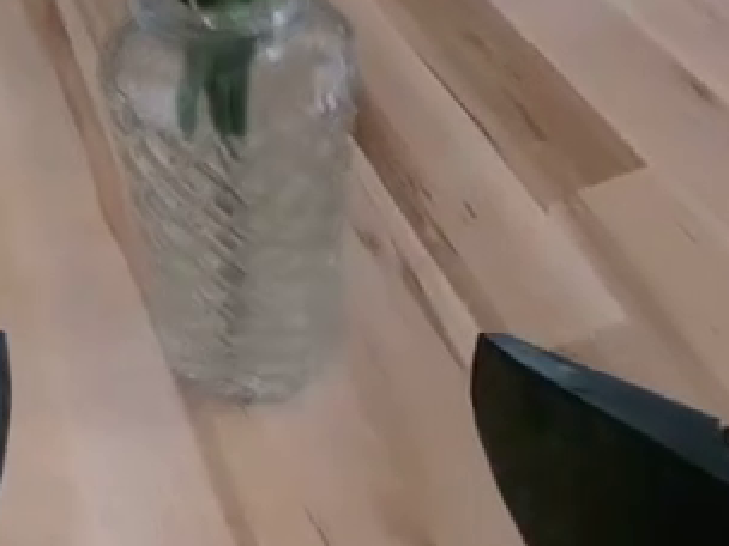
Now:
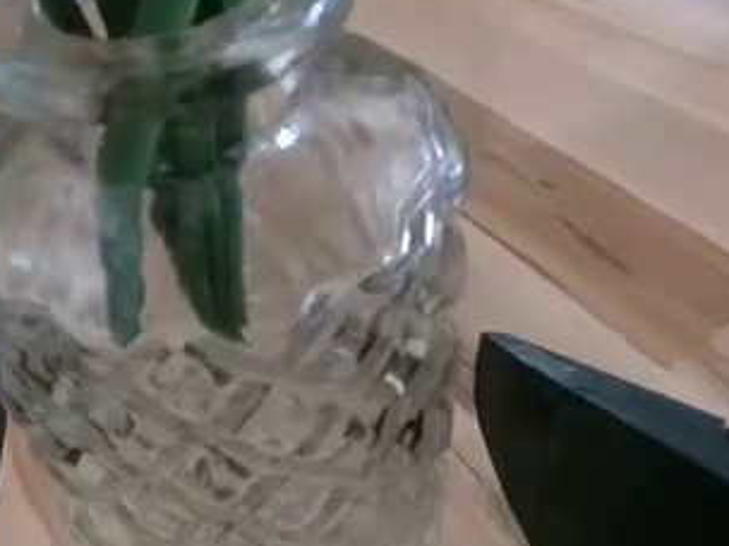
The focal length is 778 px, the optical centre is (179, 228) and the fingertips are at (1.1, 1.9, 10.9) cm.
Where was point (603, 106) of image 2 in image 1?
[571, 8]
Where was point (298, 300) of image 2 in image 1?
[272, 125]
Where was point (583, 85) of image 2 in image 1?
out of view
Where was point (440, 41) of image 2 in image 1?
out of view
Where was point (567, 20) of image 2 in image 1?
out of view
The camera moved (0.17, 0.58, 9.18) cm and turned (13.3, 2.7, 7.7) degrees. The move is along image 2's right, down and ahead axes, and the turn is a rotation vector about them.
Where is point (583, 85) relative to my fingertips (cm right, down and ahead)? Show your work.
Match in image 1: out of view, so can't triangulate
Depth ≈ 26.6 cm
Right of the camera = (x - centre x) · depth / focal length = (583 - 179) · 26.6 / 778 = 13.8 cm
Down from the camera = (y - centre y) · depth / focal length = (85 - 228) · 26.6 / 778 = -4.9 cm
Offset = (right, down, depth) - fingertips = (13.8, -4.9, 26.6) - (1.1, 1.9, 10.9) = (12.7, -6.8, 15.7) cm
Would the fingertips close on that exact spot? no
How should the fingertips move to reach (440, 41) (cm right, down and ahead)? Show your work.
Match in image 1: out of view, so can't triangulate
Depth ≈ 30.4 cm
Right of the camera = (x - centre x) · depth / focal length = (440 - 179) · 30.4 / 778 = 10.2 cm
Down from the camera = (y - centre y) · depth / focal length = (41 - 228) · 30.4 / 778 = -7.3 cm
Offset = (right, down, depth) - fingertips = (10.2, -7.3, 30.4) - (1.1, 1.9, 10.9) = (9.1, -9.2, 19.5) cm
Would the fingertips close on that exact spot? no
